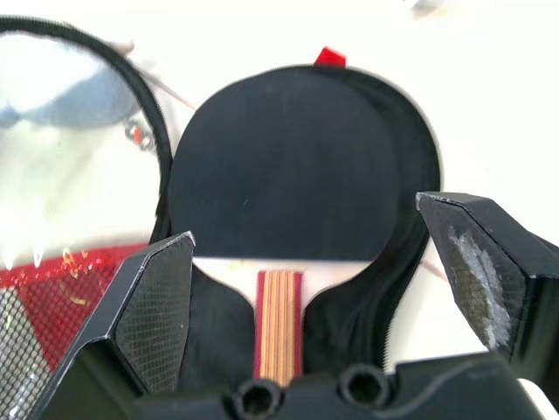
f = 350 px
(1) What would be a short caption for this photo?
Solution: Gripper above a table tennis paddle
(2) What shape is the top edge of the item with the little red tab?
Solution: Its top edge is rounded, like an arch.
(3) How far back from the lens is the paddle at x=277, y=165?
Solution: 24.0 cm.
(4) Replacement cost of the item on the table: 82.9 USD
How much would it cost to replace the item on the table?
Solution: It would cost 82.9 USD to replace.
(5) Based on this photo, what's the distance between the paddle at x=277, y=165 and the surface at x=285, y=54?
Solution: 11.1 cm.
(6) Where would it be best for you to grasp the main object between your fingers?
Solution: By its striped handle
